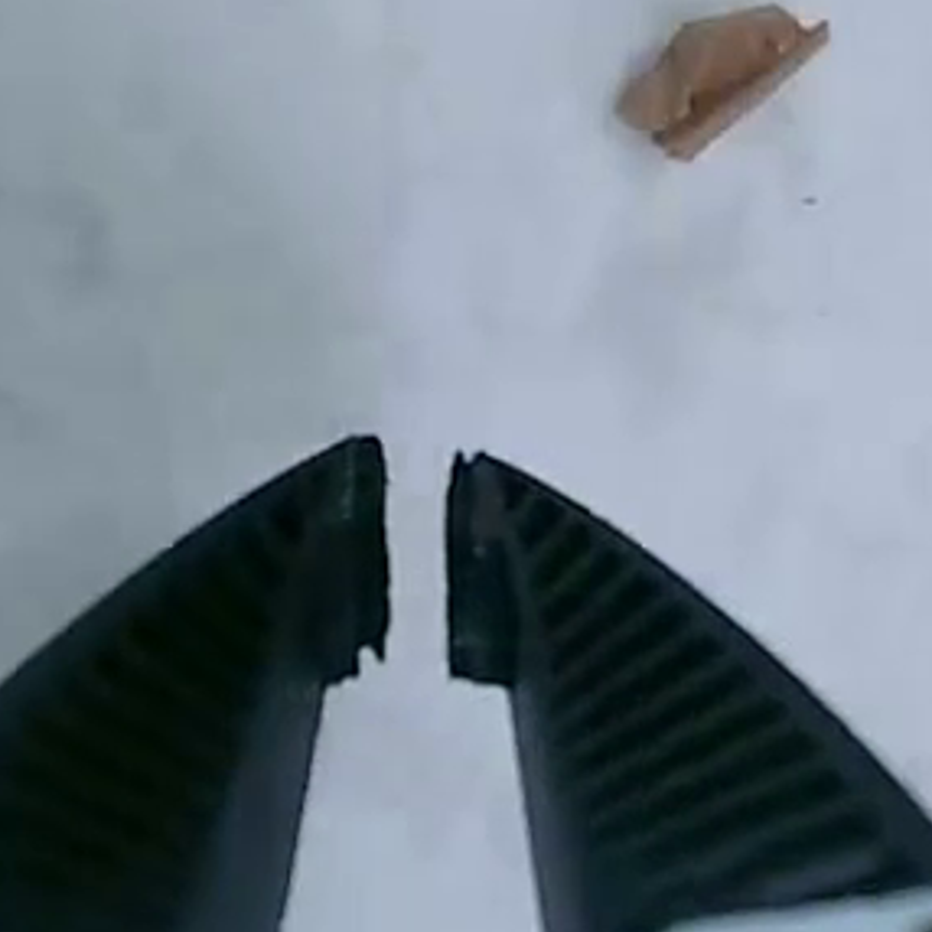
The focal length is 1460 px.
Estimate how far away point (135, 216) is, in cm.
16.7
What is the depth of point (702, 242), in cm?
17.3
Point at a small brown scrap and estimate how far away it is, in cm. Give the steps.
Location: (721, 83)
Endpoints: (640, 132), (784, 9)
Apparent size = √((784 - 640)² + (132 - 9)²) = 189 px
Physical size ≈ 2.2 cm
Distance from the camera = focal length · physical size / apparent size = 1460 · 2.2 / 189 = 17.0 cm
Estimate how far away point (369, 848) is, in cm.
16.8
